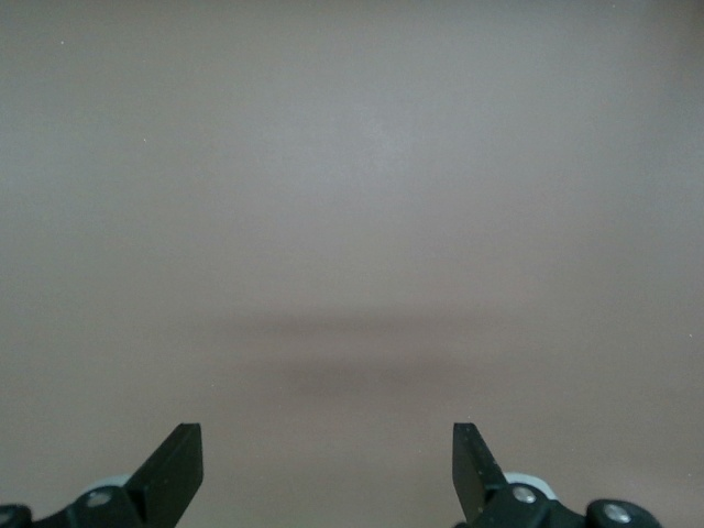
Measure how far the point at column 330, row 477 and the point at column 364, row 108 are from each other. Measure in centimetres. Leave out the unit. 55.6
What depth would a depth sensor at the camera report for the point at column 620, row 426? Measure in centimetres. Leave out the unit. 64.0
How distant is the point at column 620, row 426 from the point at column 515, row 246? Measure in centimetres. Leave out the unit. 32.3
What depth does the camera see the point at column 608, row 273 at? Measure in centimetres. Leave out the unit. 61.1
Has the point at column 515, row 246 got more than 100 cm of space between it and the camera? no
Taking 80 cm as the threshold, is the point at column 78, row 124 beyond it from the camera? no
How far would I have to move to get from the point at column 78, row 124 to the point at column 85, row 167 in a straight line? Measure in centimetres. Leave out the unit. 6.0
